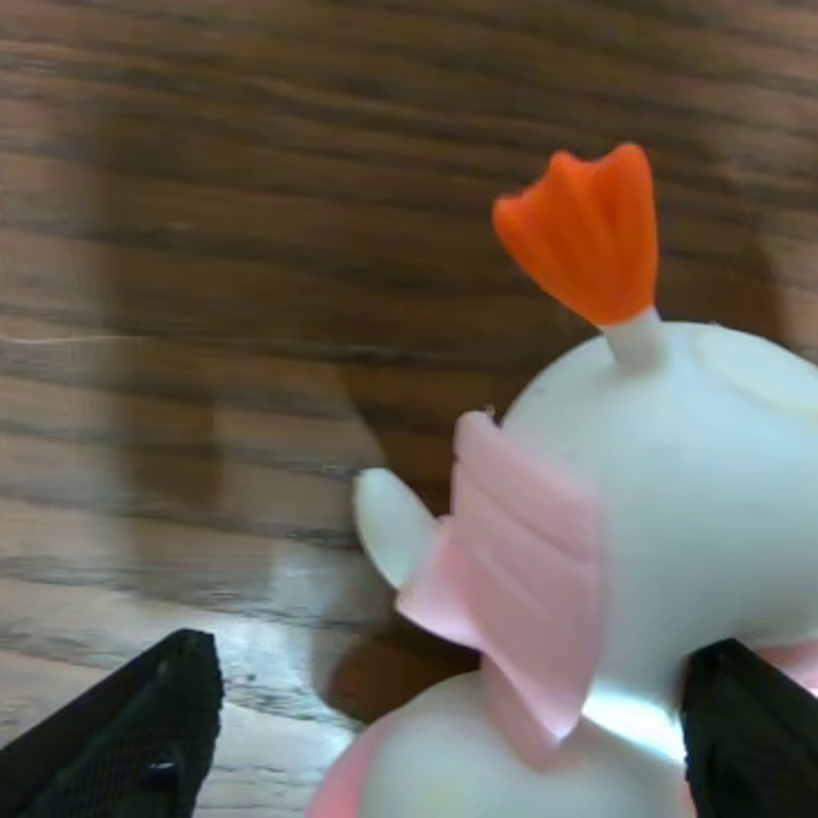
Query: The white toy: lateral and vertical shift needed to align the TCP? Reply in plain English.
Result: Getting the TCP in line with the white toy takes 3cm to the right and 2cm up.
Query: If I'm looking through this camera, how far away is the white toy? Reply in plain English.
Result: The white toy is at a depth of 9cm.
